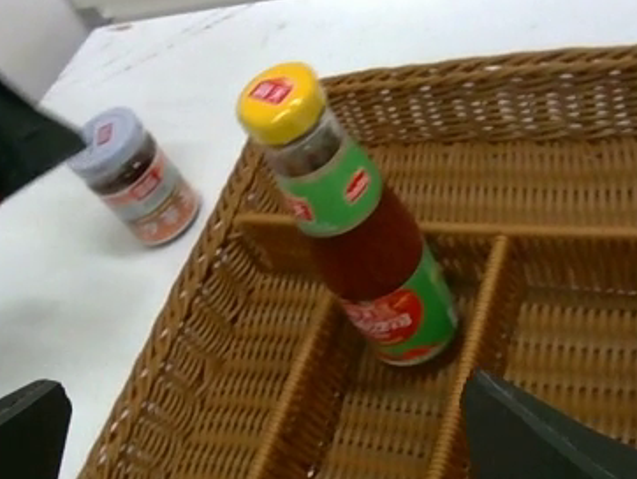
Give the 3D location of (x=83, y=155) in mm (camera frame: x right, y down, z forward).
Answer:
(-169, -60, 495)

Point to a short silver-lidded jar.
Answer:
(129, 173)

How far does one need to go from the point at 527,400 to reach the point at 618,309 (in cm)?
26.7

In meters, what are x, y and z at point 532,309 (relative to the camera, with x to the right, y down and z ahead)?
(0.115, 0.038, 0.378)

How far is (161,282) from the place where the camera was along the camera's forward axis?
52.3 centimetres

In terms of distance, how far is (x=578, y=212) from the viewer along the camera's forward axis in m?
0.408

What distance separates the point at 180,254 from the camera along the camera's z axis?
0.534m

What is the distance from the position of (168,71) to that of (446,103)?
0.358 m

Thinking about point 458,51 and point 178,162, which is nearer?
point 458,51

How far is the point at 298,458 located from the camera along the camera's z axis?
0.348m

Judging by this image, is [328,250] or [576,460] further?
[328,250]

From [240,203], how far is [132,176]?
0.310 ft

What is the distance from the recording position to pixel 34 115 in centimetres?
39.0

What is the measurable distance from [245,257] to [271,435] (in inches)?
6.10

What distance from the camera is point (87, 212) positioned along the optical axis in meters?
0.621

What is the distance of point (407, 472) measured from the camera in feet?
1.141

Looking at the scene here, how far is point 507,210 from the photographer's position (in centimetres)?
42.7

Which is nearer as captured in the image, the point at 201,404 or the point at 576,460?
the point at 576,460
